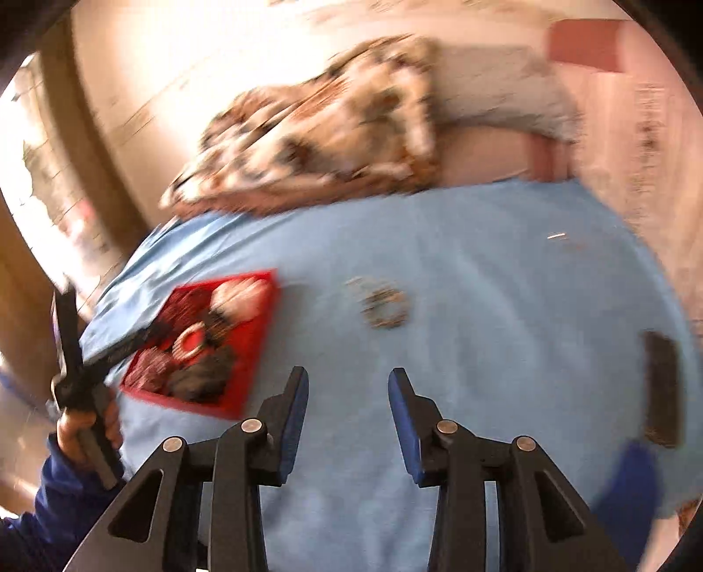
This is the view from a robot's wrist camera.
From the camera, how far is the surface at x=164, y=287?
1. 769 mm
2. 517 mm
2
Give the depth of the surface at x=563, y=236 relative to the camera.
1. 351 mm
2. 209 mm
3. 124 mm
1
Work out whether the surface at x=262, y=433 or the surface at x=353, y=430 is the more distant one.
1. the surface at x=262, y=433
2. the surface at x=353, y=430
2
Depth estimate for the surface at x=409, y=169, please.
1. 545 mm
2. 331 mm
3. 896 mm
1
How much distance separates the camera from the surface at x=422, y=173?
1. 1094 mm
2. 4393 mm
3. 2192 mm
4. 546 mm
4
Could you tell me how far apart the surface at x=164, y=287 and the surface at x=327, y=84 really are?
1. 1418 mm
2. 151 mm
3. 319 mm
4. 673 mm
4
